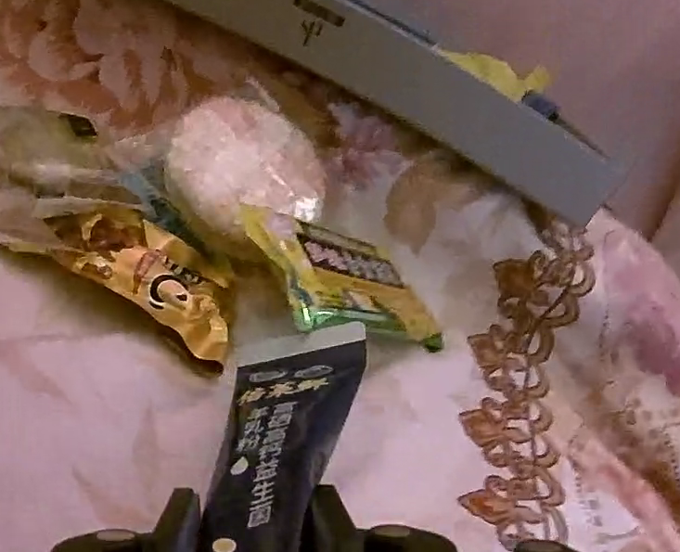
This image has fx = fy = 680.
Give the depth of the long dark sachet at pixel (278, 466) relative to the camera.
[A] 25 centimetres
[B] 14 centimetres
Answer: B
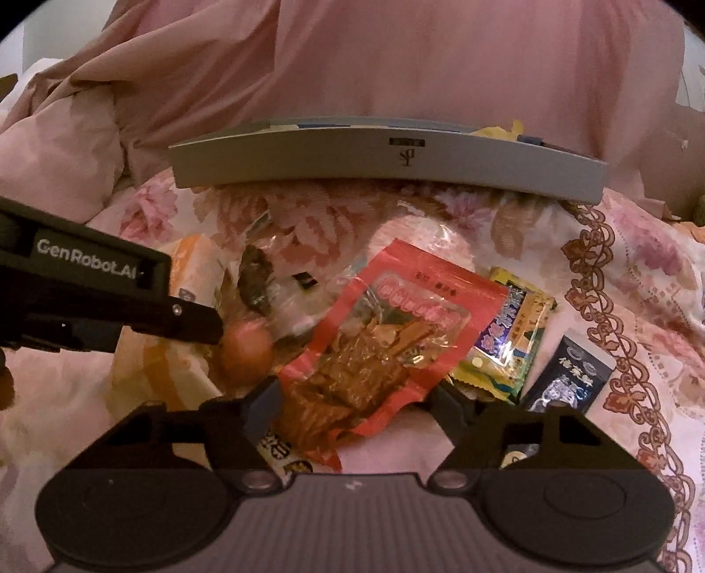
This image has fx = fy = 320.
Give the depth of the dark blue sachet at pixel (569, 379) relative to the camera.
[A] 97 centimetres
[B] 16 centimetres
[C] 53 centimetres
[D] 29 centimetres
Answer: B
